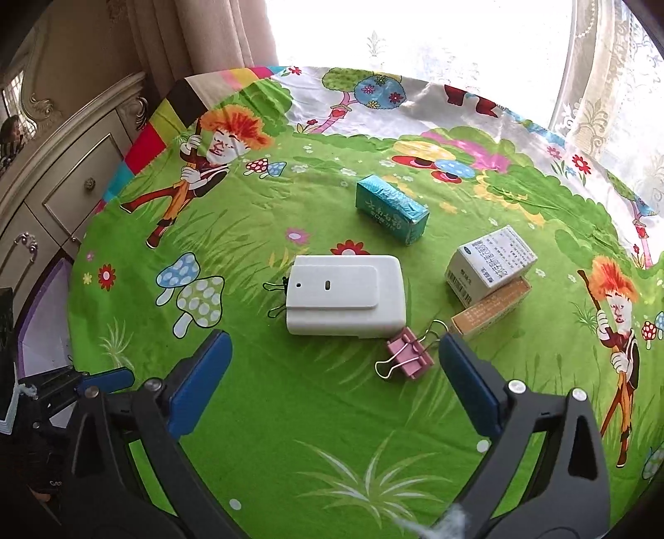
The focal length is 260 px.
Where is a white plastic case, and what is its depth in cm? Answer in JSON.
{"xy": [347, 300], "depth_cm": 17.0}
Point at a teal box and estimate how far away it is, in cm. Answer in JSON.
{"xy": [390, 209], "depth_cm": 21.6}
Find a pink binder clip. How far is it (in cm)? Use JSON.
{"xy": [409, 359], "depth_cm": 14.9}
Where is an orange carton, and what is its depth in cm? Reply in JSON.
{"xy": [492, 309], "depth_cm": 15.0}
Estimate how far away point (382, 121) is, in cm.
38.4
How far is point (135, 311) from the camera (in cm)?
19.9
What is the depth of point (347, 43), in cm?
38.4
